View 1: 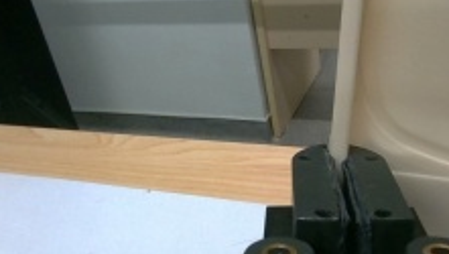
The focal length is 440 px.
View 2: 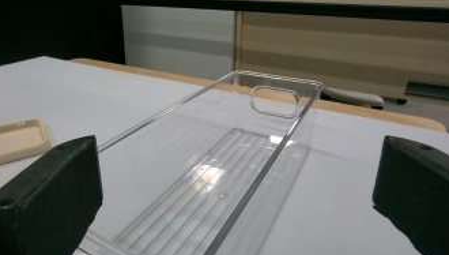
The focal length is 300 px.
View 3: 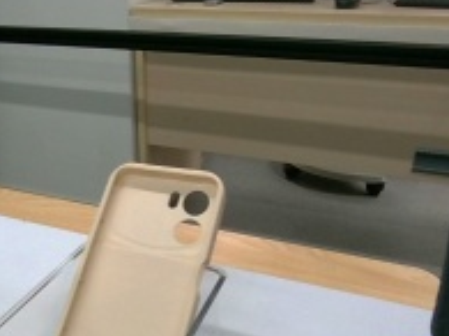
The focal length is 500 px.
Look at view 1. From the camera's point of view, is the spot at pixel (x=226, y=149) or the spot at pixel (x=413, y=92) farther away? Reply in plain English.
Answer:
Of the two, the spot at pixel (x=413, y=92) and the spot at pixel (x=226, y=149), the farther is the spot at pixel (x=226, y=149).
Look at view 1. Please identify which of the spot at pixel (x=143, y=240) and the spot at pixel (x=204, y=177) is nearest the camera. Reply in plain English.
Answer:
The nearer to the camera, of the spot at pixel (x=143, y=240) and the spot at pixel (x=204, y=177), is the spot at pixel (x=143, y=240).
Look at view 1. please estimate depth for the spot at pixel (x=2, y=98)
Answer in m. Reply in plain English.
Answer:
The spot at pixel (x=2, y=98) is at a depth of 1.464 metres.
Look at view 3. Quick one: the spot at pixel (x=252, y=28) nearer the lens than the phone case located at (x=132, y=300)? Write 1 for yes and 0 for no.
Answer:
0
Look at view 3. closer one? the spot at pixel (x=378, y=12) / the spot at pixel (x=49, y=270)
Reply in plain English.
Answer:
Of the two, the spot at pixel (x=378, y=12) and the spot at pixel (x=49, y=270), the one nearest the camera is the spot at pixel (x=49, y=270).
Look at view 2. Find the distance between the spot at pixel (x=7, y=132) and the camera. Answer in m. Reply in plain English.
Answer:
The range from the camera to the spot at pixel (x=7, y=132) is 0.340 metres.
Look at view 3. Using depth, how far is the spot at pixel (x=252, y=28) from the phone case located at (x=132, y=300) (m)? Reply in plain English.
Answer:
In the real scene, the spot at pixel (x=252, y=28) and the phone case located at (x=132, y=300) are separated by 1.150 metres, point to point.
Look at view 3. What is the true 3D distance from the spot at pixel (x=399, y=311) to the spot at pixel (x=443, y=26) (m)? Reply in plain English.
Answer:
Measured in 3D, the distance from the spot at pixel (x=399, y=311) to the spot at pixel (x=443, y=26) is 0.986 metres.
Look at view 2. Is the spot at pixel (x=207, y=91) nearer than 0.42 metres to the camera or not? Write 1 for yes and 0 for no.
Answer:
1
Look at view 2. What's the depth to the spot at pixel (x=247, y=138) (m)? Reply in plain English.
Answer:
The distance from the camera to the spot at pixel (x=247, y=138) is 0.342 metres.
